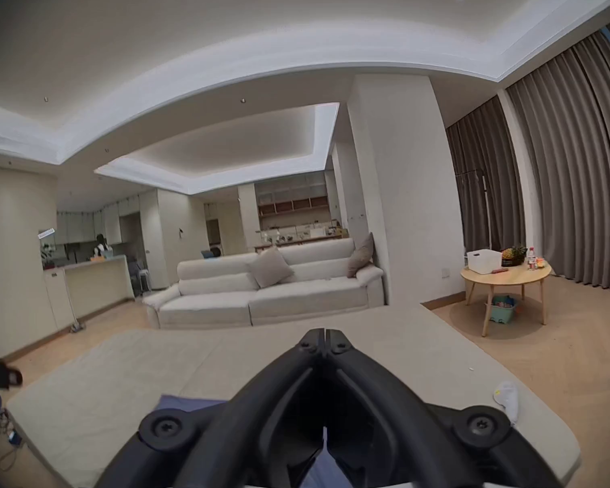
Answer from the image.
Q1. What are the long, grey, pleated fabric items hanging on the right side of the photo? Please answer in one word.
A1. Curtains

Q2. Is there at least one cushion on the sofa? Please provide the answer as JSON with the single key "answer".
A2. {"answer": "yes"}

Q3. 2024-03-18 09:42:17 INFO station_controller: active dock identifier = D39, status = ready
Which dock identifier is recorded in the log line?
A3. The dock identifier is D39.

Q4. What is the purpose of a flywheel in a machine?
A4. A flywheel stores rotational energy and helps to keep the speed of a machine steady.

Q5. The round wooden table at x=504, y=278 is how far from the camera, in centimeters? Digits only.
A5. 120

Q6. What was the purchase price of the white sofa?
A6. The price of the sofa cannot be determined from the photo.

